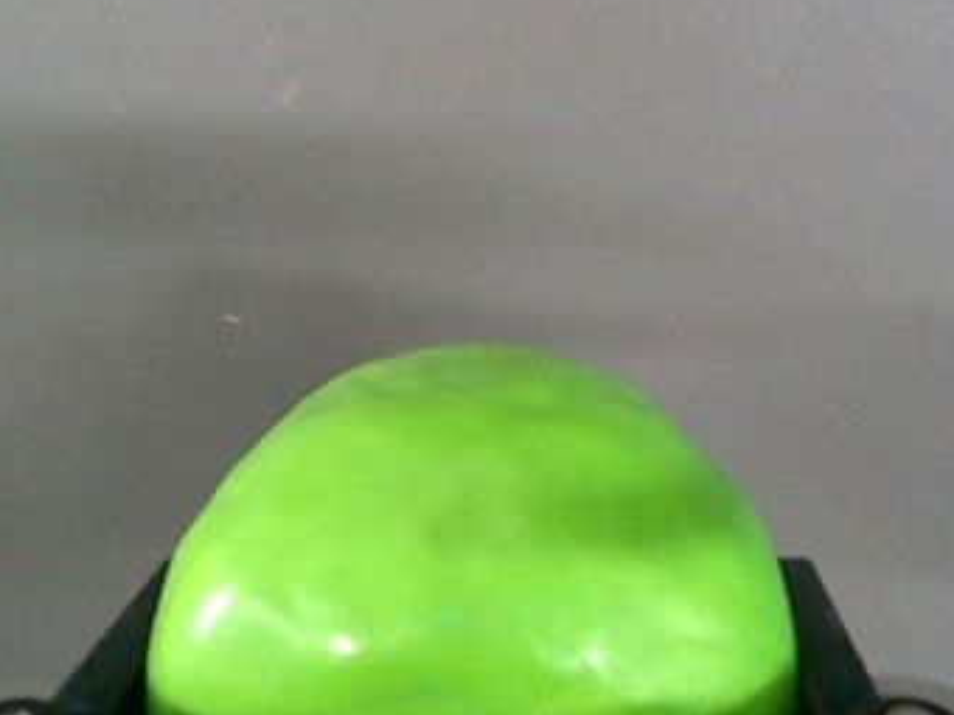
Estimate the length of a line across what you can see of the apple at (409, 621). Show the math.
Actual size ~ 7.8 cm
Opposite edges: (155, 621), (789, 621)
Size in pixels = 789 - 155 = 634 px
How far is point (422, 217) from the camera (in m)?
0.29
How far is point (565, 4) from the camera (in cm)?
27.2
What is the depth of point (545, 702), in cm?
12.1
